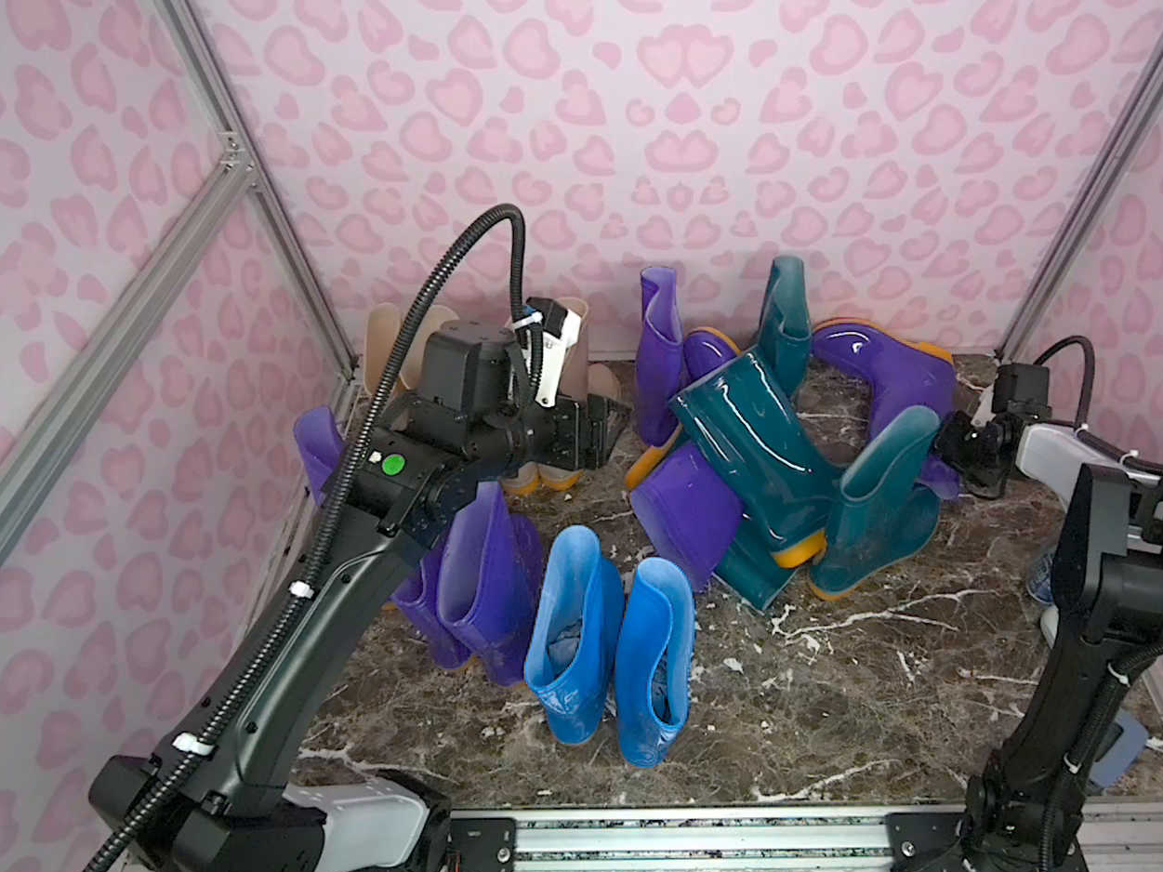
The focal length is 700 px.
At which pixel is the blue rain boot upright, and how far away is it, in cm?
(574, 578), 76.8 cm
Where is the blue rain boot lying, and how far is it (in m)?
(660, 615), 0.658 m
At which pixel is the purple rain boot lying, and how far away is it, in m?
(668, 362), 0.907 m
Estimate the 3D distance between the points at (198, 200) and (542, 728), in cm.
77.6
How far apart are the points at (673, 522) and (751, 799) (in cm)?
32.6
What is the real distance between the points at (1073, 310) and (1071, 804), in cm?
76.5
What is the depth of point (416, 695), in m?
0.864
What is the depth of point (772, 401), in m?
0.949
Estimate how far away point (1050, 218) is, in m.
1.066
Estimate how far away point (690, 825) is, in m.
0.783
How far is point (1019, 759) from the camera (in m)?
0.649
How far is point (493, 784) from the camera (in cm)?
80.0
